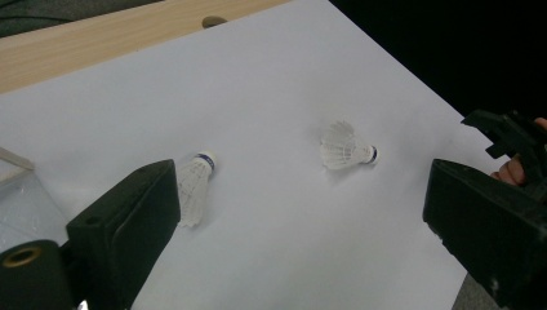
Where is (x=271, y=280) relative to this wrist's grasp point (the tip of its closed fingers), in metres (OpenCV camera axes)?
(-0.012, 0.120, 0.167)

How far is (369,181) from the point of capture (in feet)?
1.240

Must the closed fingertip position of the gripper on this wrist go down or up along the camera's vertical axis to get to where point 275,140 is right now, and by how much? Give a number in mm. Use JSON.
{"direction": "up", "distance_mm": 25}

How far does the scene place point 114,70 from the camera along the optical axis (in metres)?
0.340

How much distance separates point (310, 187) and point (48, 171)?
10.81 inches

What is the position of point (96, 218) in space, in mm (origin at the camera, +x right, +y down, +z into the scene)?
(-39, 14, 61)

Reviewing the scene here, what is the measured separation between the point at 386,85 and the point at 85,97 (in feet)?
1.482

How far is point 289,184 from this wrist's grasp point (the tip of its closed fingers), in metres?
0.229

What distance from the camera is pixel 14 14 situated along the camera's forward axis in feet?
3.630

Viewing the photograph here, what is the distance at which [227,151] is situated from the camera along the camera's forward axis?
334mm

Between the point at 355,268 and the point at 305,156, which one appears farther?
the point at 305,156

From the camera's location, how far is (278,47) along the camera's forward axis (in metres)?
0.456

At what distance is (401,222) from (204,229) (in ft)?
0.819

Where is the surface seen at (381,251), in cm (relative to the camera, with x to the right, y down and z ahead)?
(13.0, 11.5, 33.2)

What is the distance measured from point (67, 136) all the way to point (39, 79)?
10.3 cm

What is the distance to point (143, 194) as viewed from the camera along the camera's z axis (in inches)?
2.83

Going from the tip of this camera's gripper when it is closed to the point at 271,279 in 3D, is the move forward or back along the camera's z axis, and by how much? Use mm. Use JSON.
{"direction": "forward", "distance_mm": 167}

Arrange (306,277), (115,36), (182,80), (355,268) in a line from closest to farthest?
(306,277), (355,268), (182,80), (115,36)

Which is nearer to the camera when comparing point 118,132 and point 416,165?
point 118,132

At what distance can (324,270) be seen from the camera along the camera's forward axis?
0.300 metres

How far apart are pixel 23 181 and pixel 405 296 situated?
40.7 centimetres

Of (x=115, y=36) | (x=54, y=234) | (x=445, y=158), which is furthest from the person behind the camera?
(x=445, y=158)

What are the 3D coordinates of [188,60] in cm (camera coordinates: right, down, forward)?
(-11.5, -13.0, 38.5)

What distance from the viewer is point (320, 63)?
0.467m

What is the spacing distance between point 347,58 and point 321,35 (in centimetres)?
6.5

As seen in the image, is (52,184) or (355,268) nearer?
(52,184)

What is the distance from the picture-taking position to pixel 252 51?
17.04 inches
